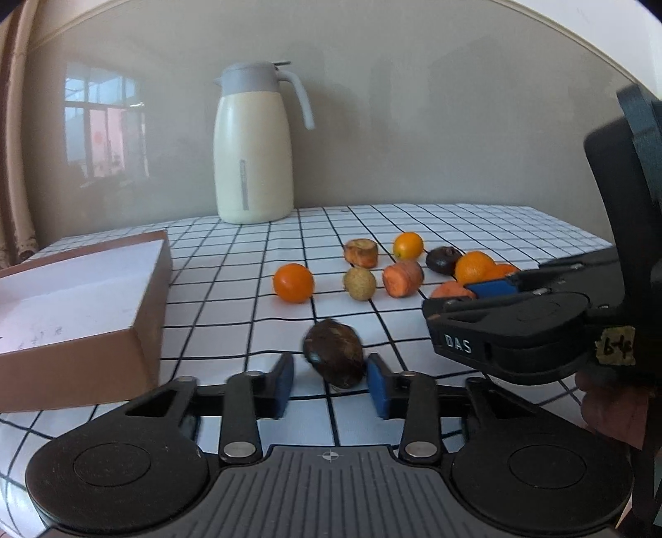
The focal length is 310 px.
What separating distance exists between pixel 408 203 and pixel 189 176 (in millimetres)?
460

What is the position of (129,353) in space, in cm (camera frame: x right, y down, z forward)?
(-10.7, 3.6, 13.6)

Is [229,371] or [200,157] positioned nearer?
[229,371]

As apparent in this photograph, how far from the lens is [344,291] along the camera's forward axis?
0.27 meters

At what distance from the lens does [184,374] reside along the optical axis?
0.572 feet

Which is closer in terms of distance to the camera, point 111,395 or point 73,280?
point 111,395

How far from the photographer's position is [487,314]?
120 mm

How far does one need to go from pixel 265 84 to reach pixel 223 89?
7.3cm

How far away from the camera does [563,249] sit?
38.0 centimetres

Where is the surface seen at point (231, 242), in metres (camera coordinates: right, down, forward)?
(-0.137, -0.061, 0.412)

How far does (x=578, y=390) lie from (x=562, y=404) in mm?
22

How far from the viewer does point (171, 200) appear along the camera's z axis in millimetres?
559

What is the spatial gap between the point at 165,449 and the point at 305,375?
12.4 centimetres

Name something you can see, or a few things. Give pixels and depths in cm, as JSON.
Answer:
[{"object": "cream thermos jug", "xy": [255, 151], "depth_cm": 43.8}, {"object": "dark brown round fruit", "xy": [334, 358], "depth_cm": 14.6}, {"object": "open brown cardboard box", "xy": [79, 308], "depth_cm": 23.3}]

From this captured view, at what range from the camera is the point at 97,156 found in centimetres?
48.6

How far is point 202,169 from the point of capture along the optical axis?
0.55 m

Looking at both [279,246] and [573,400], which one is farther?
[279,246]

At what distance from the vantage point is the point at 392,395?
0.10 meters
